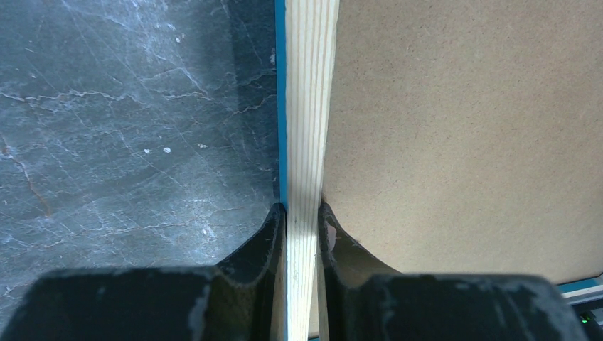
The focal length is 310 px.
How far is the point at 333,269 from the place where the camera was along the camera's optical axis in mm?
72

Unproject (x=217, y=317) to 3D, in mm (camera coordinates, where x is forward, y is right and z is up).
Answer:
(38, -11, -18)

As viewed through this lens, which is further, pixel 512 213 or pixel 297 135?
pixel 512 213

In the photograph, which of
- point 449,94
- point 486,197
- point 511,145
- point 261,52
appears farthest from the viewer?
point 486,197

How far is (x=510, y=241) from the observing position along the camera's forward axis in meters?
0.216

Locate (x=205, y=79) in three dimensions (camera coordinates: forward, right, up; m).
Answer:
(0.106, -0.035, 0.032)

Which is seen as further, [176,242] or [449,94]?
[176,242]

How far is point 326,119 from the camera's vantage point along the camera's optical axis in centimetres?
11.2

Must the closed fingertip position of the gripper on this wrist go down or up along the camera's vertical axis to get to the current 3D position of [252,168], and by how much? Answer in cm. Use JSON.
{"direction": "up", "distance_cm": 2.0}

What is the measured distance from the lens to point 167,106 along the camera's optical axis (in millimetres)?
110

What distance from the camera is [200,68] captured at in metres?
0.103

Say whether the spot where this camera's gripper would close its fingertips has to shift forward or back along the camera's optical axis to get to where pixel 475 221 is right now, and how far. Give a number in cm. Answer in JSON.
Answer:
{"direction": "forward", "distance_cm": 4.1}

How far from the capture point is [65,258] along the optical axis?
0.149 meters

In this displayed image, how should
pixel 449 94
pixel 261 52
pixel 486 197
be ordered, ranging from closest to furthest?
pixel 261 52 → pixel 449 94 → pixel 486 197

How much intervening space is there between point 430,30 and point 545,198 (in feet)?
0.489

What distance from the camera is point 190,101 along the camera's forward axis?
0.110m

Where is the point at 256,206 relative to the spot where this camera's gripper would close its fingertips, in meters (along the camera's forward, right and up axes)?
(0.004, -0.023, 0.001)

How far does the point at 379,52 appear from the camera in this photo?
0.355 ft

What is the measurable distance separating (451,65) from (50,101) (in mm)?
142

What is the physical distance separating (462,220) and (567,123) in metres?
0.073

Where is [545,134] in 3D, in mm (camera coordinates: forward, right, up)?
(151, 119, 18)

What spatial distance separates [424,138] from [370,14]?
6.2 cm

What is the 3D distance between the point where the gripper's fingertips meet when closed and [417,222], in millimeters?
74

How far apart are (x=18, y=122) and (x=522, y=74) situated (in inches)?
7.42

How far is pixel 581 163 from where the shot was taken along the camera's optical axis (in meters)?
0.173

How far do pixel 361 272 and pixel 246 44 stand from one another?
79 millimetres
